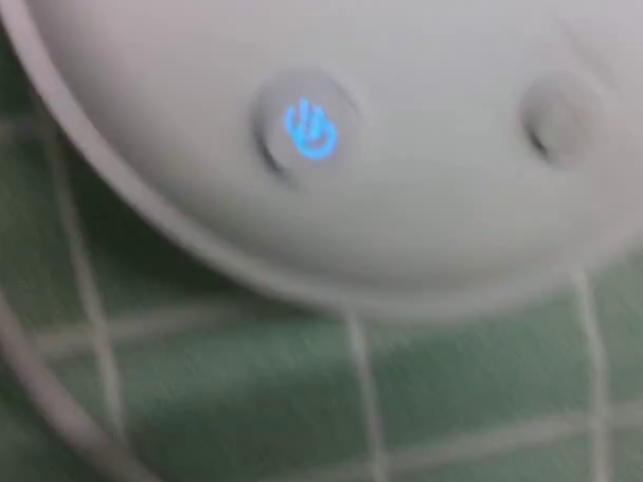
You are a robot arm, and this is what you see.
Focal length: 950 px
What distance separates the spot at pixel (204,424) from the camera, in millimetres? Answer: 196 mm
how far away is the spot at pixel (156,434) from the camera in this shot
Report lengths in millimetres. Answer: 195 mm
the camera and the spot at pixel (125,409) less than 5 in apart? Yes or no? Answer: no
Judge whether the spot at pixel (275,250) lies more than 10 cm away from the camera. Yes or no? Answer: yes
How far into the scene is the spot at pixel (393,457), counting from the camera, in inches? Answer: 8.0 in
